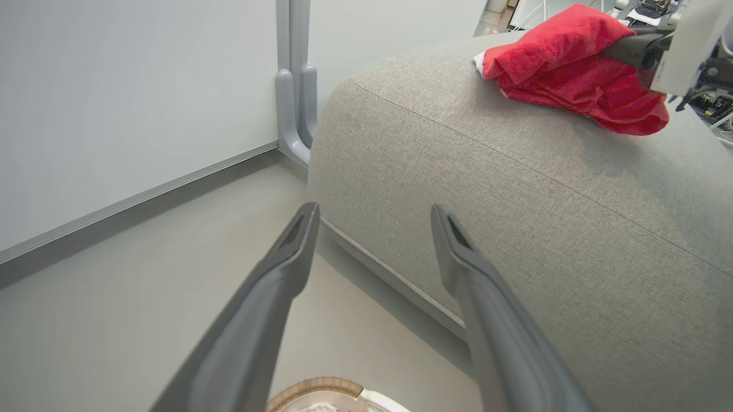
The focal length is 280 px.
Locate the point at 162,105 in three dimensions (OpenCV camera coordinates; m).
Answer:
(-0.340, -0.188, 0.450)

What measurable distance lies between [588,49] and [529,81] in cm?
5.7

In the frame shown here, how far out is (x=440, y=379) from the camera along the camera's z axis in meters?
0.446

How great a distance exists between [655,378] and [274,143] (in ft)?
2.462

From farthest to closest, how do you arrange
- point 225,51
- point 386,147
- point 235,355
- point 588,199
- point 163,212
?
point 163,212
point 225,51
point 386,147
point 588,199
point 235,355

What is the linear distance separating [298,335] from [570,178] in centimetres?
42.9

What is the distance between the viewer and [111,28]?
0.347m

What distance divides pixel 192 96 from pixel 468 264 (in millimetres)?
564

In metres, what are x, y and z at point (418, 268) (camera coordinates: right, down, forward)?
(0.070, 0.069, 0.379)

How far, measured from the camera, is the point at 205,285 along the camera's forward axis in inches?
19.04

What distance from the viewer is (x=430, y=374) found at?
0.450 m

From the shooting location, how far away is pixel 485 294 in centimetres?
8.2

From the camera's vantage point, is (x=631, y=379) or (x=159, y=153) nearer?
(x=631, y=379)

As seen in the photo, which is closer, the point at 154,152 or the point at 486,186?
the point at 486,186

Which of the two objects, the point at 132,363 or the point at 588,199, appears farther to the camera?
the point at 132,363

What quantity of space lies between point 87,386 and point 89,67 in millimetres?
432

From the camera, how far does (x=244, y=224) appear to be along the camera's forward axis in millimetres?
593

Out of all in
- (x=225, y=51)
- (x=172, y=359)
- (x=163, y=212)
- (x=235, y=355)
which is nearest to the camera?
(x=235, y=355)

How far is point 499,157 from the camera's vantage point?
11.17 inches

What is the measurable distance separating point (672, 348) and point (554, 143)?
0.217 m

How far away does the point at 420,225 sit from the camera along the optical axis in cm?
34.4

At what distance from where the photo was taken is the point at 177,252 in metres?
0.517

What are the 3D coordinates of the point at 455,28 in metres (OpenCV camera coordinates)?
(0.331, -0.713, 1.026)
